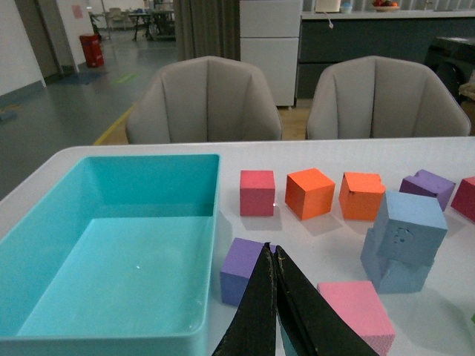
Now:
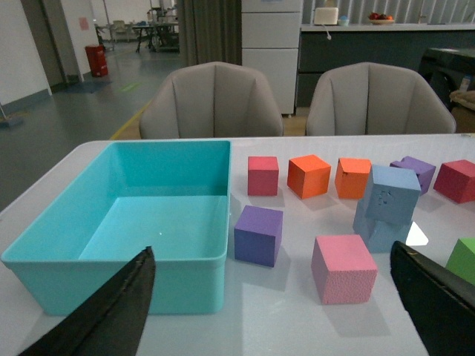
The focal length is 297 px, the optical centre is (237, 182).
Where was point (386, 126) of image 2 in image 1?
[393, 126]
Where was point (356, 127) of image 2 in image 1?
[361, 128]
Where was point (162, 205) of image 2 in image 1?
[143, 228]
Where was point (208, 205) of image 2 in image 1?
[195, 228]
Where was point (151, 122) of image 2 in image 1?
[138, 123]
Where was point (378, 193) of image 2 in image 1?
[394, 230]
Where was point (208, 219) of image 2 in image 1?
[194, 247]
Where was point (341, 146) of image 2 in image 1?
[345, 152]
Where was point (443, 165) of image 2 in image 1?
[463, 180]
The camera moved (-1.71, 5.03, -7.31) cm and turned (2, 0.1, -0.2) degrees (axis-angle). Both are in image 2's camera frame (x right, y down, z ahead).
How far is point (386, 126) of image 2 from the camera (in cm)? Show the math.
Same point in image 1: (393, 126)
Lens distortion: small
With the camera's turn undone = (393, 126) rotated by (-2, -0.1, 0.2) degrees = (392, 137)
Disparity in y = 137 - 126 = 11 px
Pixels from centre = 137 - 182 = -45 px
Depth = (focal length * move down - pixels from centre * move ahead) / disparity = (297 * 5.03 - (-45) * (-7.31)) / 11 = (1493.91 - 328.95) / 11 = 1164.96 / 11 = 105.9 cm
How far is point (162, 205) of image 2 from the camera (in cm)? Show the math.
Same point in image 1: (143, 228)
Lens distortion: small
With the camera's turn undone = (143, 228) rotated by (-2, -0.1, 0.2) degrees = (142, 238)
Disparity in y = 238 - 205 = 33 px
Pixels from centre = 238 - 182 = 56 px
Depth = (focal length * move down - pixels from centre * move ahead) / disparity = (297 * 5.03 - 56 * (-7.31)) / 33 = (1493.91 - (-409.36)) / 33 = 1903.27 / 33 = 57.7 cm
